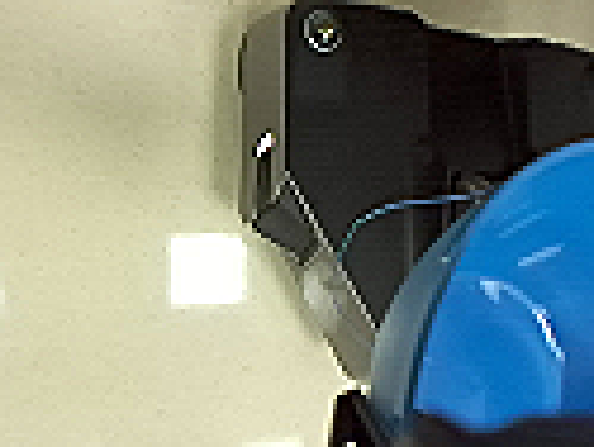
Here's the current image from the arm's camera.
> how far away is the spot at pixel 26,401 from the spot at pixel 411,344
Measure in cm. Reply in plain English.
The 3D distance between the spot at pixel 411,344 and the spot at pixel 26,401 comes to 89.3cm.
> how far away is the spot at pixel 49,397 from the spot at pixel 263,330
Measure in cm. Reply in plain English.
The 3D distance between the spot at pixel 263,330 and the spot at pixel 49,397 comes to 42.0cm.
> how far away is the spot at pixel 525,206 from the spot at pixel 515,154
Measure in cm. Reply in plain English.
The 3D distance between the spot at pixel 515,154 and the spot at pixel 525,206 comes to 62.3cm.
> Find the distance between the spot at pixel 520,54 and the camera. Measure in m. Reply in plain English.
From the lens, the spot at pixel 520,54 is about 0.724m away.
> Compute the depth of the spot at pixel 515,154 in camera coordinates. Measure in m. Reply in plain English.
The spot at pixel 515,154 appears at a camera distance of 0.716m.
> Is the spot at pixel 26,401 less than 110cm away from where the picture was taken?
yes
